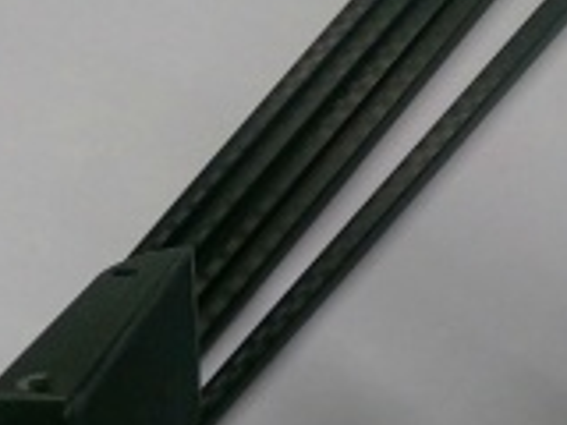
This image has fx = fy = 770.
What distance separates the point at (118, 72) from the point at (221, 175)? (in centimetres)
~3.9 centimetres
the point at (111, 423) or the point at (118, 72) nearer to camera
The point at (111, 423)
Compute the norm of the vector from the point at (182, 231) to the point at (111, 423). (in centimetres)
~7.4 centimetres
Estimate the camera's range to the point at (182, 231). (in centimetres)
~14.3 centimetres
